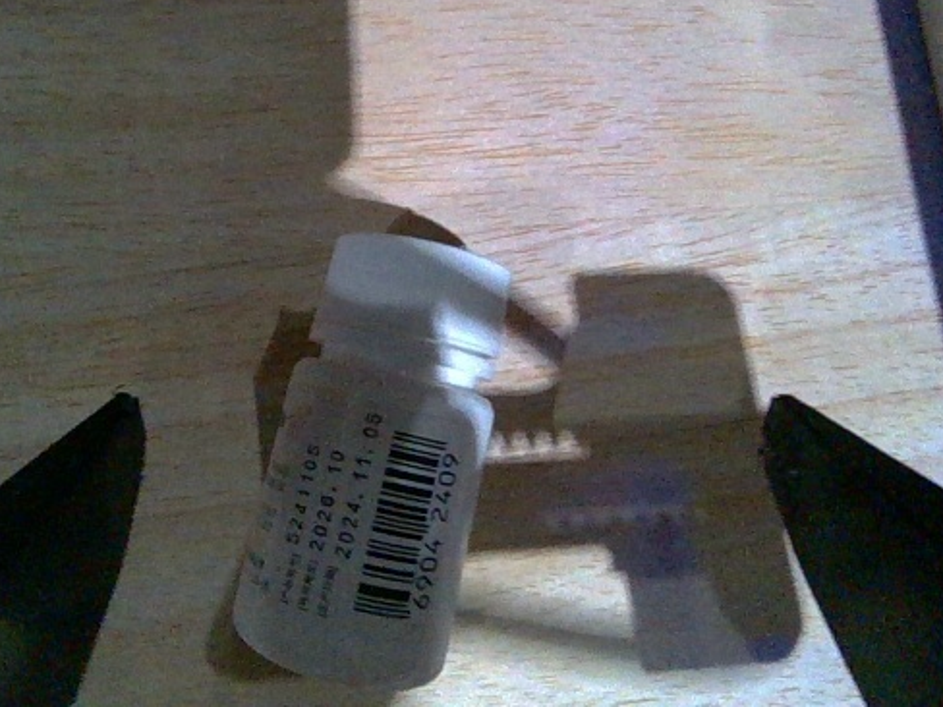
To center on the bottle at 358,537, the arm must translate left.
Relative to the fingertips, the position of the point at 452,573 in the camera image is lower.
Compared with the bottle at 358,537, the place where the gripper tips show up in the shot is higher.
